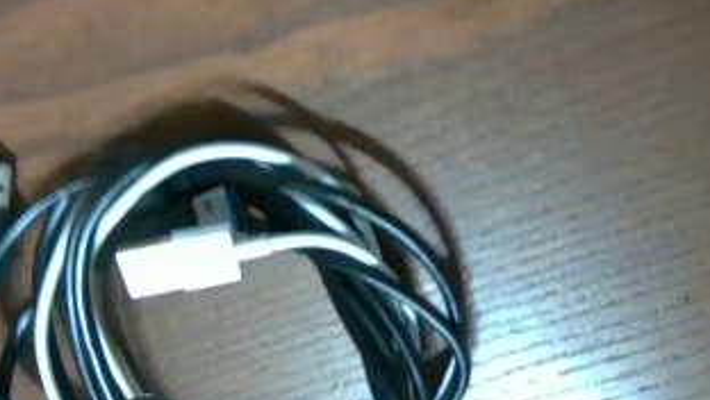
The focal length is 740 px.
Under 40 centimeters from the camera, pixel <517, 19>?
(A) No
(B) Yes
(B) Yes
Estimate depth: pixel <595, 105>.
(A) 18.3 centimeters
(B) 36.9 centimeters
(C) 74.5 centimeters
(A) 18.3 centimeters
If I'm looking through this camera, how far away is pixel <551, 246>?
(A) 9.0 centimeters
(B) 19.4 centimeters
(B) 19.4 centimeters
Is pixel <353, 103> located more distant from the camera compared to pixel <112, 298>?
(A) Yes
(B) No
(B) No
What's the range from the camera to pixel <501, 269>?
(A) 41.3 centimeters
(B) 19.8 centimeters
(B) 19.8 centimeters
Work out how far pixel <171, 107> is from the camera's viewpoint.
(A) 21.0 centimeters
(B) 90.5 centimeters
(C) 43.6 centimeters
(A) 21.0 centimeters
